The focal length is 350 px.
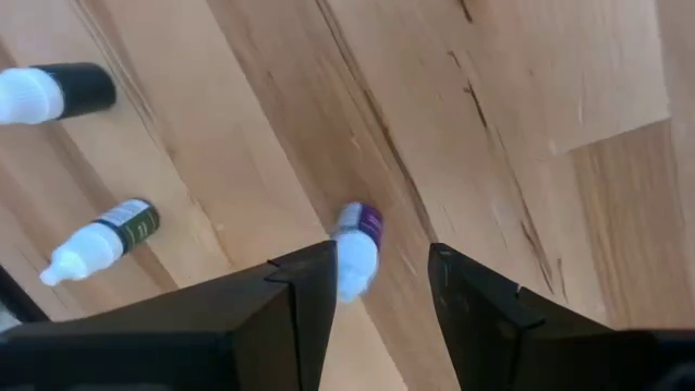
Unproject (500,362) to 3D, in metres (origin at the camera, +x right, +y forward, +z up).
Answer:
(0.028, 0.064, -0.031)

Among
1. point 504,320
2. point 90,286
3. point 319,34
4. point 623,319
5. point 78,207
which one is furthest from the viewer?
point 90,286

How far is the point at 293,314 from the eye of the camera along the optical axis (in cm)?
6.4

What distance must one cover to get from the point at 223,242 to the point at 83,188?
72 millimetres

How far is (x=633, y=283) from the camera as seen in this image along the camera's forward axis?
140mm

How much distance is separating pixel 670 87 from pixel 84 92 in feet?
0.671

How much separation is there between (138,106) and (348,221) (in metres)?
0.100

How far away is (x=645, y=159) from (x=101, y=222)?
210 millimetres

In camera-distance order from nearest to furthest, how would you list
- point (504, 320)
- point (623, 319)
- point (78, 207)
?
point (504, 320)
point (623, 319)
point (78, 207)

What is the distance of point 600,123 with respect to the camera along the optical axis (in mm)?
120

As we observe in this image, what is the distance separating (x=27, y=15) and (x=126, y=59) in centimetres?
4.2

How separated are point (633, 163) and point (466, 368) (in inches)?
3.96

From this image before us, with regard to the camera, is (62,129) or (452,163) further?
(62,129)

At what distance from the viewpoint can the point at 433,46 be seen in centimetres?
12.0

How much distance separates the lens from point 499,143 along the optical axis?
0.421ft

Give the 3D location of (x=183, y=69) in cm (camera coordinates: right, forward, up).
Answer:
(-6.4, 13.8, 4.9)

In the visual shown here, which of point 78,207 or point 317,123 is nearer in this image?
point 317,123

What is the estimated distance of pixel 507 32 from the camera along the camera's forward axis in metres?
0.114

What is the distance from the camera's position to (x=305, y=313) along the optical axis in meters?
0.068

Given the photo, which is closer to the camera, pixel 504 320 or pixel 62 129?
pixel 504 320

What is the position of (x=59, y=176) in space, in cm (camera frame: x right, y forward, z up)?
(-13.7, 16.9, 0.9)

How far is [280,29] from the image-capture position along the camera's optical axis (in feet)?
0.414

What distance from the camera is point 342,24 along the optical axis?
122 mm
